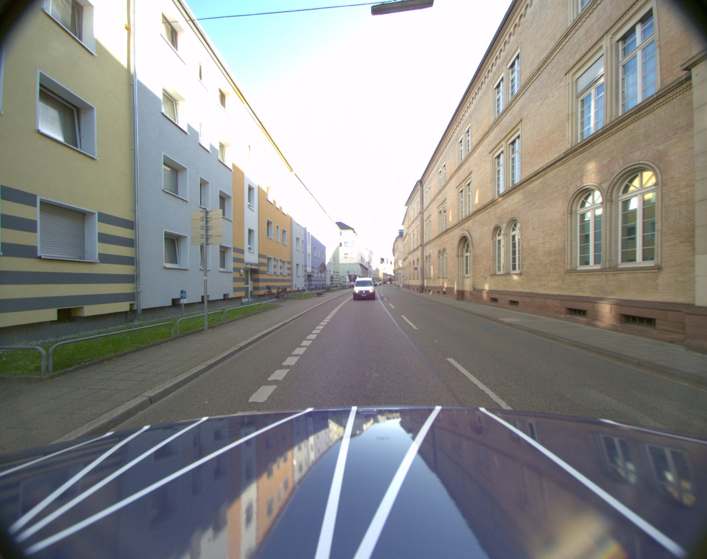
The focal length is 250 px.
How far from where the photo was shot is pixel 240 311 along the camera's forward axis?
11.6 meters

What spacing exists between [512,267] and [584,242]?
4.05 meters

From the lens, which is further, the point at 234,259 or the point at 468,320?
the point at 234,259

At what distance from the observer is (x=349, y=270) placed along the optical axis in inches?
2609

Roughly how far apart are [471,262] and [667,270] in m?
10.9

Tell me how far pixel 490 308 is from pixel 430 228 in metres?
16.5

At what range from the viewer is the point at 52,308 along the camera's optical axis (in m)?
5.71

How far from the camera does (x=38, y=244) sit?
5.65 metres

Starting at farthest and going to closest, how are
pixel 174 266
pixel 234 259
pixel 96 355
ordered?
pixel 234 259 > pixel 174 266 > pixel 96 355

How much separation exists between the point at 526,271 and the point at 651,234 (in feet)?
15.4

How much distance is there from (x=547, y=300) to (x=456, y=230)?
1117 centimetres

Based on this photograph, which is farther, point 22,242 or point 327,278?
point 327,278

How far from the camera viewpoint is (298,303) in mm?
16465

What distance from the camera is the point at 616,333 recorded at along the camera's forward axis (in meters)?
6.90

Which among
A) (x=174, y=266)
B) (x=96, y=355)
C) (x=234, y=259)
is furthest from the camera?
(x=234, y=259)

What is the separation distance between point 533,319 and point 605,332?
269cm

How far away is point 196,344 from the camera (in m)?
6.28

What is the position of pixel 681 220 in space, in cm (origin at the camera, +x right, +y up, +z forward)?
(732, 138, 557)

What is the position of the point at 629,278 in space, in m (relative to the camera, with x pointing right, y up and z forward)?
(7.37, 0.10, 6.65)

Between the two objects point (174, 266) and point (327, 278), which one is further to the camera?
point (327, 278)

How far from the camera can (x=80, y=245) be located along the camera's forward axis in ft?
21.5

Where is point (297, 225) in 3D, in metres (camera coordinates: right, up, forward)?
(-5.95, 5.93, 25.94)

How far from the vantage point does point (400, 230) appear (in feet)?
227
